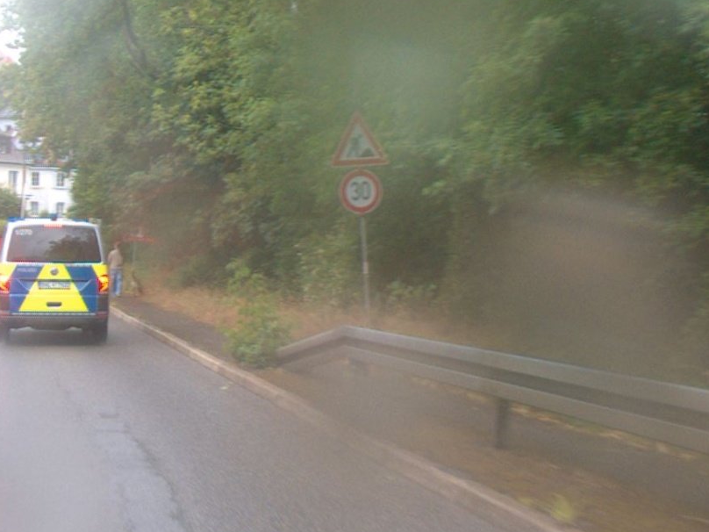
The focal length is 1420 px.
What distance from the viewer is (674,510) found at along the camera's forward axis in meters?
7.79

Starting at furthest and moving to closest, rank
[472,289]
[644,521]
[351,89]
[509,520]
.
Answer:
[351,89]
[472,289]
[509,520]
[644,521]

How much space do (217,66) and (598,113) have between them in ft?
52.2

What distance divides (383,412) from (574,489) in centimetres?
412

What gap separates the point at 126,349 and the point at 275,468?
1233cm

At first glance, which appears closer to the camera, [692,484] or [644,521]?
[644,521]

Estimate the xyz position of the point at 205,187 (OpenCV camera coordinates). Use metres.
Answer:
(-3.62, -1.83, 34.44)

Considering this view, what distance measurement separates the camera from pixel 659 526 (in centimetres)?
728

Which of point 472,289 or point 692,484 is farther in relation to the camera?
point 472,289

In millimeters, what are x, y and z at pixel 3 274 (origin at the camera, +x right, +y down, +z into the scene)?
(-5502, 124, 21904)

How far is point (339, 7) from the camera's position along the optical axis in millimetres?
25639

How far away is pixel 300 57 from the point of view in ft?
90.2

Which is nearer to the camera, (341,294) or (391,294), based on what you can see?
(391,294)

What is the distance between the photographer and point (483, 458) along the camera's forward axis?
961 centimetres

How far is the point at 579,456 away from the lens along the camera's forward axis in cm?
997

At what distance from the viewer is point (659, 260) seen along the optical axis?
49.2 ft

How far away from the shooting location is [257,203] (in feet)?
107

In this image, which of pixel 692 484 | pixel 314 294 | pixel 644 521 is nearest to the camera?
pixel 644 521

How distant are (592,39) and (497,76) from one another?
4.76 ft

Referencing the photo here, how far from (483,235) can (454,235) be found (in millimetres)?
508

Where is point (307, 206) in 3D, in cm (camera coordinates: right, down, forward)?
(-96, -115, 2867)

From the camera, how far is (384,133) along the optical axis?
20728 mm

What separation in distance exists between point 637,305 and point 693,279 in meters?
0.89
